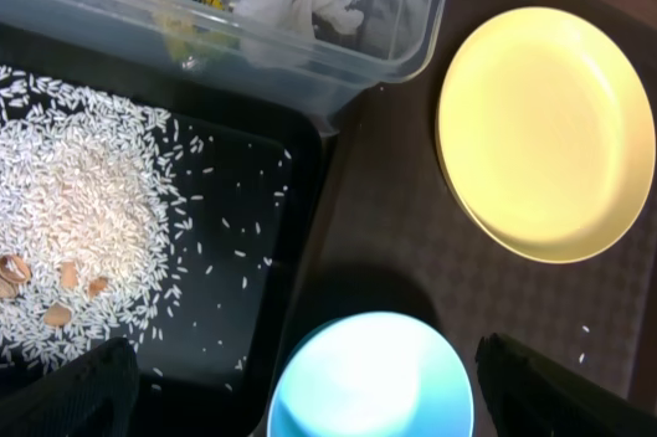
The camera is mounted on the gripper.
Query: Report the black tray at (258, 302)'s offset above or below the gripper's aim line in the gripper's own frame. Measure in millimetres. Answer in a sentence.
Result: The up/down move of the end effector in its own frame that lines it up with the black tray at (258, 302) is 88 millimetres down.
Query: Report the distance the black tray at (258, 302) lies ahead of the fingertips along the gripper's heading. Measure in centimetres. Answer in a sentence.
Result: Moving straight along its axis, the tool tip reaches the level of the black tray at (258, 302) after 13.2 centimetres.
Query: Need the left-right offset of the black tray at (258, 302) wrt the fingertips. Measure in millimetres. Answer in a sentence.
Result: The off-center distance of the black tray at (258, 302) from the gripper centerline is 29 millimetres to the left.
